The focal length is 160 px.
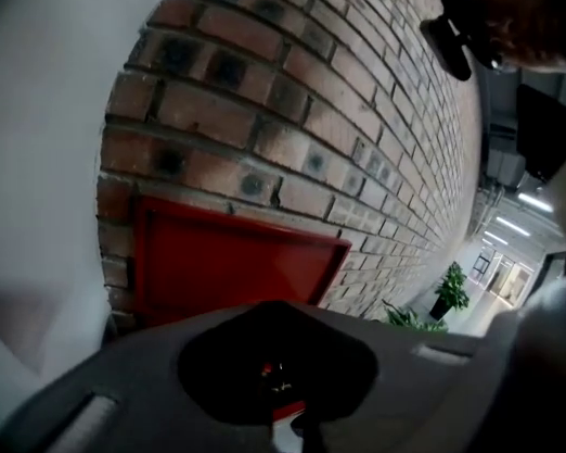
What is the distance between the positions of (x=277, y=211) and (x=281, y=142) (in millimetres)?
104

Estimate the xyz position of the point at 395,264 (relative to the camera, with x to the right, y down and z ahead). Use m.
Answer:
(0.513, 0.173, 0.666)

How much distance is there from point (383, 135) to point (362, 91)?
10.9 centimetres

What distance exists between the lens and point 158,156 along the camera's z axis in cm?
15.4

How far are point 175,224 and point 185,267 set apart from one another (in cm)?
7.0

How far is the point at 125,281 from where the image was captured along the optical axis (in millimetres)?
185

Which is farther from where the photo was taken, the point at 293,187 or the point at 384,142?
the point at 384,142

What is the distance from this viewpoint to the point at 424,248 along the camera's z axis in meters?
0.887

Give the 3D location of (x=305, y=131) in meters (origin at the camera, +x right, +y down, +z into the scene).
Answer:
(0.034, -0.141, 0.224)

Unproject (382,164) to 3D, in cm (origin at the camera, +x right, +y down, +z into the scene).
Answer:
(23.1, -14.2, 33.8)

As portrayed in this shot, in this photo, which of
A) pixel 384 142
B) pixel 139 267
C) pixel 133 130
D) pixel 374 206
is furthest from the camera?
pixel 374 206

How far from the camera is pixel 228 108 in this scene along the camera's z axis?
166mm

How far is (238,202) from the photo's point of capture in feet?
0.738

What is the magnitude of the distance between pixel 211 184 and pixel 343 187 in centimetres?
23.8

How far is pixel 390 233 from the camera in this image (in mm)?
501

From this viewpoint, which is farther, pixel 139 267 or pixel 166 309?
pixel 166 309

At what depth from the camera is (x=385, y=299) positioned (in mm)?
865

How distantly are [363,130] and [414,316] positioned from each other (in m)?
0.844

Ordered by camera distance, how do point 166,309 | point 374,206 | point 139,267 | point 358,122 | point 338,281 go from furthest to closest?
point 338,281 → point 374,206 → point 358,122 → point 166,309 → point 139,267

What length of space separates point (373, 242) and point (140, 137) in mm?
565

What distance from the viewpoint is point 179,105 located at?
0.141 meters

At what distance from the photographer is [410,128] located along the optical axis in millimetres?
345

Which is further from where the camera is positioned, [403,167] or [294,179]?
[403,167]
